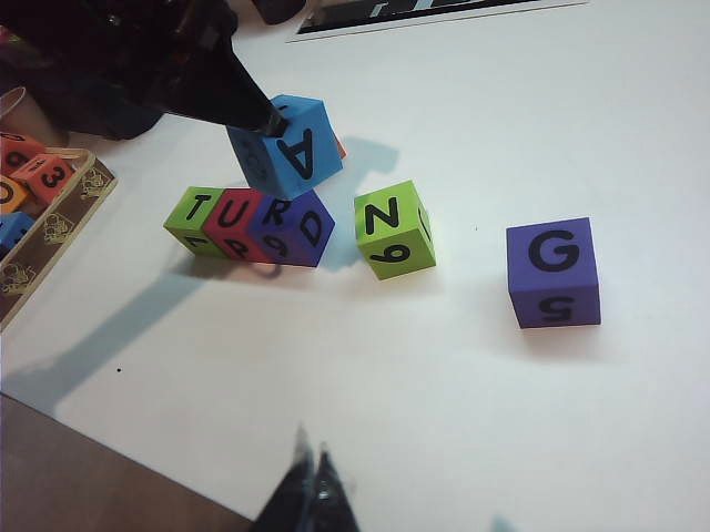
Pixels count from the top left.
Scanning the image from right to left, is the orange block near (46, 172) passed before the purple end block near (553, 283)?
no
Suppose something hits the blue block near (286, 165) on the side opposite the orange block near (46, 172). Does the blue block near (286, 165) move left or right in the image?
left
If an ultrasonic sensor beside the lens pinged both, which echo would return first: the purple end block near (553, 283) or the orange block near (46, 172)?
the purple end block
Rebuilding this photo as paper cutout layers, should the orange block near (46, 172) be placed behind the blue block near (286, 165)?
yes
An arrow drawn on the photo from the blue block near (286, 165) to the purple end block near (553, 283) points which way horizontally, right or left?
right
